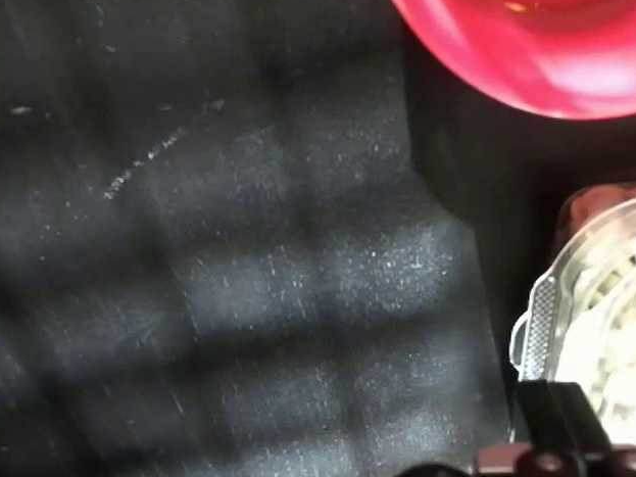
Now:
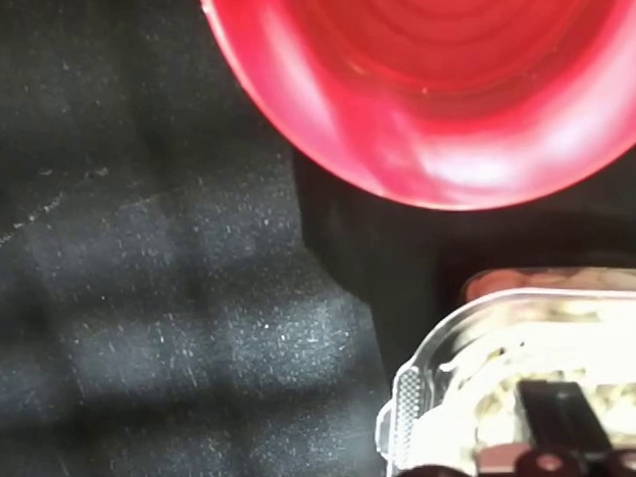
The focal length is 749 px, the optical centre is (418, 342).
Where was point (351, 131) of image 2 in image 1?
[480, 45]
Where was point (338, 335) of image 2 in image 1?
[442, 259]
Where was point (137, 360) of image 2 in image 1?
[249, 294]
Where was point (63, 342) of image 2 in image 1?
[179, 279]
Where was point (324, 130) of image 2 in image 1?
[459, 45]
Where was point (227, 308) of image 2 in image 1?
[336, 238]
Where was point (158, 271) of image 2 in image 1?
[271, 203]
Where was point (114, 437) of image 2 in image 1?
[226, 372]
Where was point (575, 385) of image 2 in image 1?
moved
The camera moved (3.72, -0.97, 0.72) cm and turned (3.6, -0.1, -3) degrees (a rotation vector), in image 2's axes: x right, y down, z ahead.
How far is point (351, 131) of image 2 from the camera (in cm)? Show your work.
Match in image 1: (480, 45)
Lens distortion: small
Without the rotation = (480, 45) rotated by (-3.6, 0.1, 3) degrees = (494, 102)
Shift in x = 494 - 351 = 143 px
Pixels from centre = 494 - 418 = 76 px
Depth = (focal length · move right - pixels from centre · move ahead) / shift = (749 · 3.72 - 76 · 0.72) / 143 = (2786.28 - 54.72) / 143 = 2731.56 / 143 = 19.1 cm
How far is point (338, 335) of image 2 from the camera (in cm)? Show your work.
Match in image 1: (442, 259)
Lens distortion: small
Without the rotation = (442, 259) rotated by (-3.6, 0.1, 3) degrees = (446, 308)
Shift in x = 446 - 338 = 108 px
Pixels from centre = 446 - 418 = 28 px
Depth = (focal length · move right - pixels from centre · move ahead) / shift = (749 · 3.72 - 28 · 0.72) / 108 = (2786.28 - 20.16) / 108 = 2766.12 / 108 = 25.6 cm
